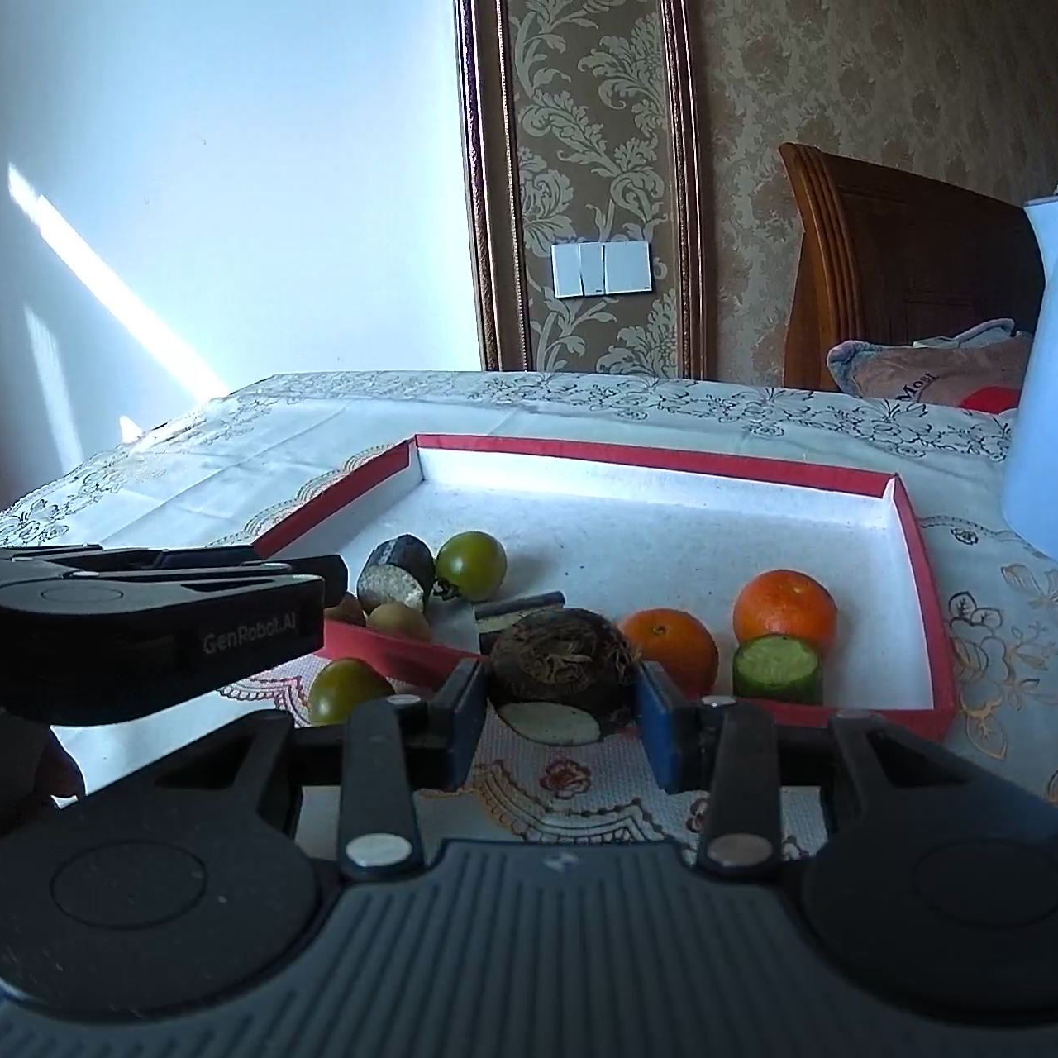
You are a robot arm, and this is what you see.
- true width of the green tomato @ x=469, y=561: 33 mm
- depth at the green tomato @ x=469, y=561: 283 mm
